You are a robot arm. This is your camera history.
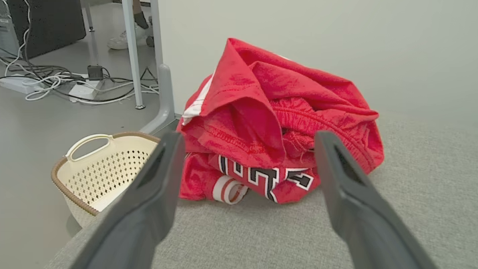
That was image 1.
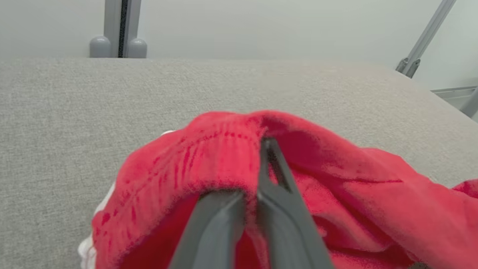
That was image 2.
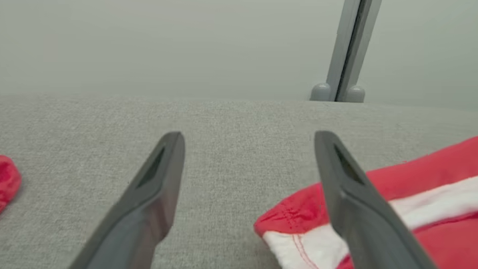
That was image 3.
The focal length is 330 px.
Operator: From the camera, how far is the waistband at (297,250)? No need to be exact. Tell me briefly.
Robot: Depth: 15 cm.
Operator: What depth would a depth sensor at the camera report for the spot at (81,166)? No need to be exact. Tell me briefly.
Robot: 24 cm from the camera.
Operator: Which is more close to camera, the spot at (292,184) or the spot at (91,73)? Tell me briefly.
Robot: That's the spot at (292,184).
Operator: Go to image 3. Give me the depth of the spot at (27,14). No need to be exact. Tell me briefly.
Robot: Its depth is about 60 cm.
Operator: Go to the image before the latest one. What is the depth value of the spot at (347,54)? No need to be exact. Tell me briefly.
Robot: It's about 102 cm away.
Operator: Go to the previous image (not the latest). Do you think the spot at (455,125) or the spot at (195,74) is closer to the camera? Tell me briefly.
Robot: the spot at (195,74)
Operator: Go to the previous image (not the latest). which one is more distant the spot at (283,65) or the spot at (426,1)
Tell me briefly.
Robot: Farther: the spot at (426,1)
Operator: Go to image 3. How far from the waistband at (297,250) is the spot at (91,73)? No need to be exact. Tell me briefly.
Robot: It comes to 63 cm.
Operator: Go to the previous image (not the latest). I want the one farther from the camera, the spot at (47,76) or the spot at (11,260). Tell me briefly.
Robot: It would be the spot at (47,76).
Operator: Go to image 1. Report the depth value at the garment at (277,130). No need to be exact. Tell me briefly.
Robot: About 24 cm.
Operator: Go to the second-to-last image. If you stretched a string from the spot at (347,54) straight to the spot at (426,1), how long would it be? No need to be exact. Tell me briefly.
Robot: About 32 cm.
